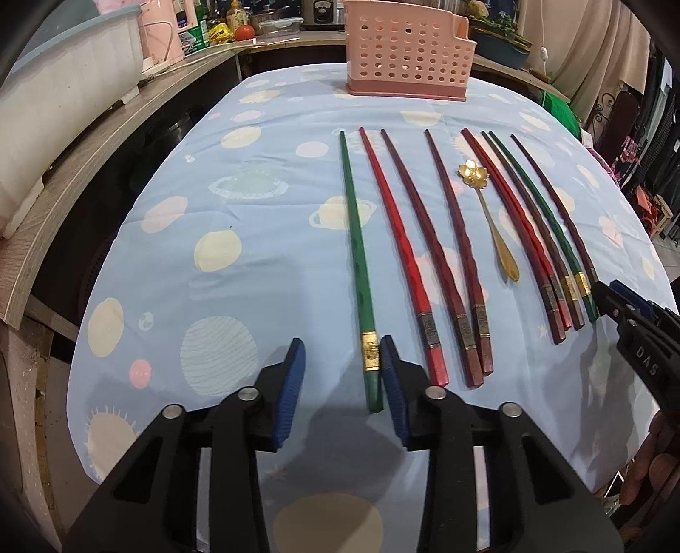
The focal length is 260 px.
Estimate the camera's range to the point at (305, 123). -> 0.246 meters
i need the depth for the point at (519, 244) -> 0.159 meters
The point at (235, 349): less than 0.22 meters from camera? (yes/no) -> yes
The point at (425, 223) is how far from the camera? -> 0.165 meters
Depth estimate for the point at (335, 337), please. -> 0.130 meters
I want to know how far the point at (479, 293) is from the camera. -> 0.137 meters
